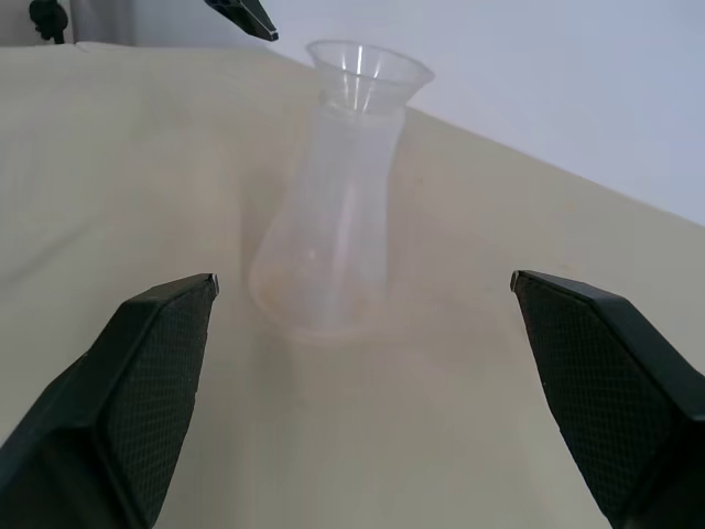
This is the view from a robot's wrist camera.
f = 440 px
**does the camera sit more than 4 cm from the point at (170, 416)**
yes

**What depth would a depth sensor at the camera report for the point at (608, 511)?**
around 6.8 cm

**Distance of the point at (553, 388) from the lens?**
around 8.3 cm

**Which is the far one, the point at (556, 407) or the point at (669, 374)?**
the point at (556, 407)

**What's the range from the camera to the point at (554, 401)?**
around 8.3 cm

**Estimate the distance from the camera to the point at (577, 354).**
around 7.6 cm

